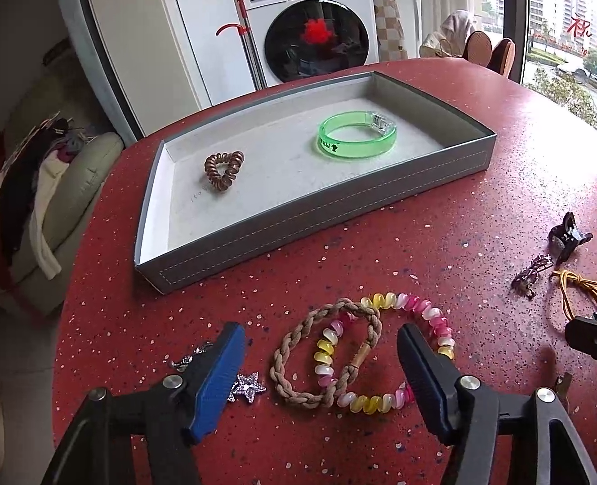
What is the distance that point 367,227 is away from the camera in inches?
7.30

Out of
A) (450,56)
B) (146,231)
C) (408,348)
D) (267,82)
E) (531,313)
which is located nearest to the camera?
(408,348)

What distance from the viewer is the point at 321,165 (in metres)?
0.237

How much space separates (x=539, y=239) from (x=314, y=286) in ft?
0.551

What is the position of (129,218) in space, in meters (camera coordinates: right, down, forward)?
(-0.192, -0.029, 0.273)

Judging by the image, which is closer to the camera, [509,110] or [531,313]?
[531,313]

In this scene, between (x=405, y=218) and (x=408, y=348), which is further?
(x=405, y=218)

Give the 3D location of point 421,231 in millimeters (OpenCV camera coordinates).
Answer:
(82, -8, 173)

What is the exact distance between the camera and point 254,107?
308 millimetres

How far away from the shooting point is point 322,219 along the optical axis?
0.182 m

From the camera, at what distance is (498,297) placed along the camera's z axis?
12.9 centimetres

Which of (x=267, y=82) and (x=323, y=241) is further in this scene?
(x=267, y=82)

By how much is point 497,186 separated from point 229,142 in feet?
0.941

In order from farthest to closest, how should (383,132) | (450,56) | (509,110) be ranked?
(450,56) > (509,110) > (383,132)

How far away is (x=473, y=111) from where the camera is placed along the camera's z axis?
0.277 meters

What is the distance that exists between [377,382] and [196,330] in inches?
4.44

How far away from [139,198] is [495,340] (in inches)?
14.38

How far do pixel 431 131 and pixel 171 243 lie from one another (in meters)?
0.271

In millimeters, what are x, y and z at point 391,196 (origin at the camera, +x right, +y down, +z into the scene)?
(65, -33, 187)

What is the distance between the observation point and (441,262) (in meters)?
0.154

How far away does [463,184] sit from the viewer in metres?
0.194

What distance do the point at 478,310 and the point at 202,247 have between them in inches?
6.59

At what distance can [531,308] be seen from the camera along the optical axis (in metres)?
0.118
